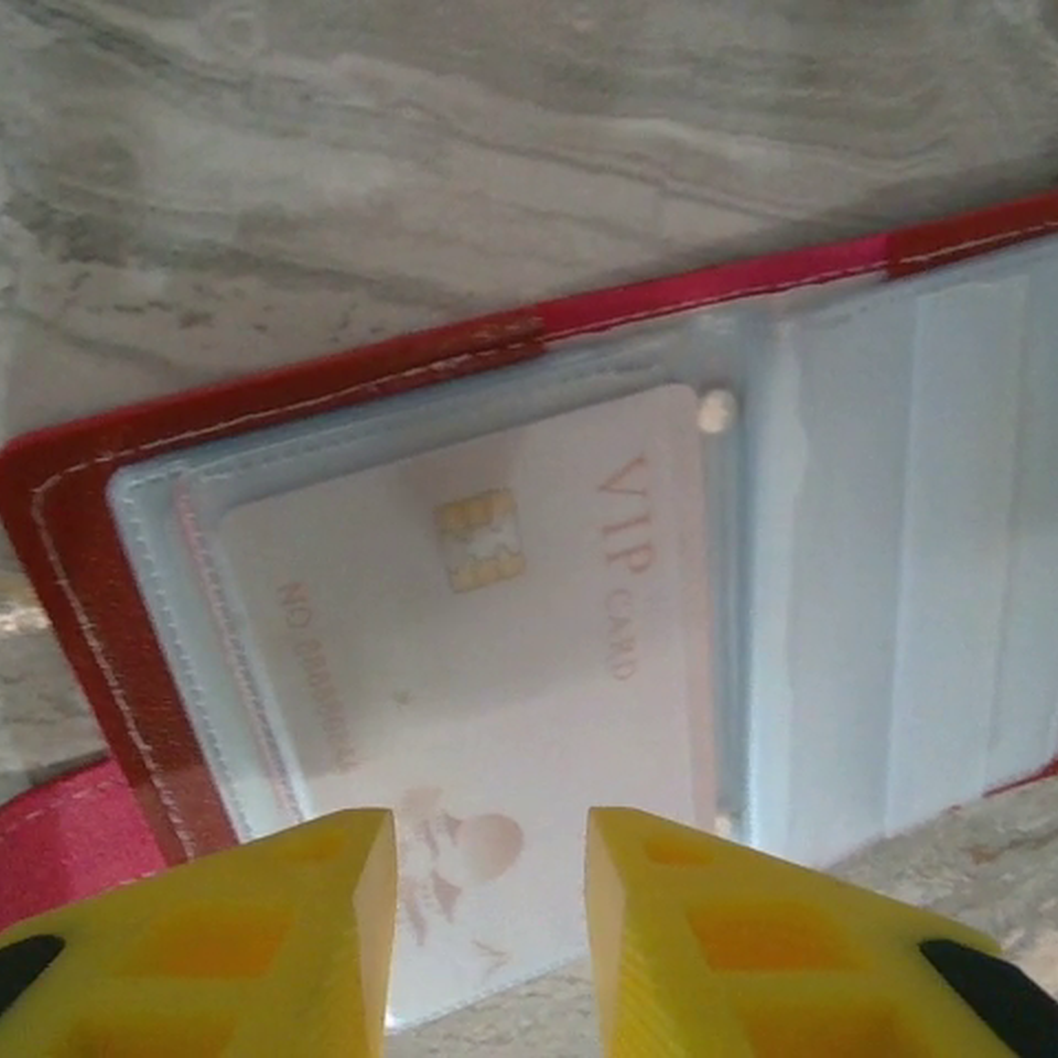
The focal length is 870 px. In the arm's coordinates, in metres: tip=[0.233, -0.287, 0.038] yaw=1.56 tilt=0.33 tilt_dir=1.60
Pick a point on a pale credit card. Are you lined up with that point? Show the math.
Pale credit card: at (470, 622)
Where the gripper would land: (443, 752)
Offset right in the image ≈ 0.004 m
Offset up in the image ≈ 0.019 m
Image right, in the arm's axes = (cos(yaw), sin(yaw)) = (cos(1.56), sin(1.56)) = (0.011, 1.000)
Image up, in the arm's axes = (-sin(yaw), cos(yaw)) = (-1.000, 0.011)
Move = offset right × image right + offset up × image up = 0.004 × (0.011, 1.000) + 0.019 × (-1.000, 0.011) = (-0.019, 0.004) m
Goal = tip + move = (0.233, -0.287) + (-0.019, 0.004) = (0.214, -0.283) m
Length of the move = √((-0.019)² + 0.004²) = 0.019 m
Lined up (within 0.02 m)? 0.019 < 0.02, so yes
